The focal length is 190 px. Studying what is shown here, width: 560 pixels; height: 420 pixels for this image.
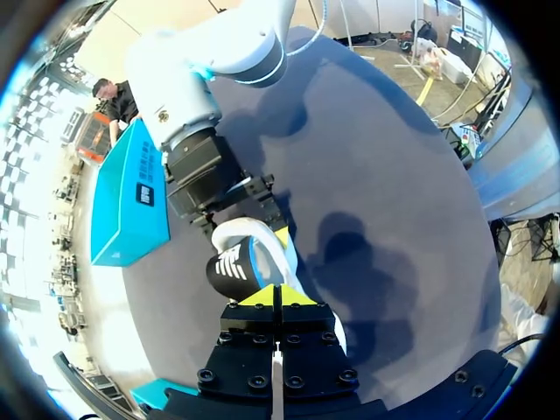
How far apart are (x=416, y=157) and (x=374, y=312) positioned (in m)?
0.272

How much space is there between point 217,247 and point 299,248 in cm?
13.1

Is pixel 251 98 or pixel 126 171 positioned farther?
pixel 251 98

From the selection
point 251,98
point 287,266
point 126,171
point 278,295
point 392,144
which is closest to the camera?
point 278,295

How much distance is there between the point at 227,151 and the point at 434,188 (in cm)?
32.7

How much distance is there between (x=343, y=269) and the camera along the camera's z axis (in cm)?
26.0

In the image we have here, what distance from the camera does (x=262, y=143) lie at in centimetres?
35.5

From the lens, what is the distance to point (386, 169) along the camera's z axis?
0.266 meters

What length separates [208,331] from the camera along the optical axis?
0.309 meters

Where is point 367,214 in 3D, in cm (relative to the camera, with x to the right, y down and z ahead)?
(13.7, 0.1, 26.4)

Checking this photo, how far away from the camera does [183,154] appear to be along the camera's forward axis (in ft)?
0.604

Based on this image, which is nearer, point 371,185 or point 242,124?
point 371,185

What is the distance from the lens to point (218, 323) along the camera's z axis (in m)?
0.307

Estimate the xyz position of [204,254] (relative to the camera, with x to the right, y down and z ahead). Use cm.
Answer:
(-15.0, 8.0, 34.7)

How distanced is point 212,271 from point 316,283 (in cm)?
16.1

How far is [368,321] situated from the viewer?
227 mm

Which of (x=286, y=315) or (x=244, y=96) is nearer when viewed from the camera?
(x=286, y=315)

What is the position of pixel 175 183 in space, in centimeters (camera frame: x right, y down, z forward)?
(-26.8, -8.1, 42.3)

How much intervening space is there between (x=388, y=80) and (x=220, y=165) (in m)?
0.434

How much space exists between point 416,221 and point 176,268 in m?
0.484

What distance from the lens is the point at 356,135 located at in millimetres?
295

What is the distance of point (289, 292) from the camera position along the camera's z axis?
103 millimetres

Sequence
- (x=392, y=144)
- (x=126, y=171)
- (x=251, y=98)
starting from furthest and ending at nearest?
(x=251, y=98)
(x=126, y=171)
(x=392, y=144)
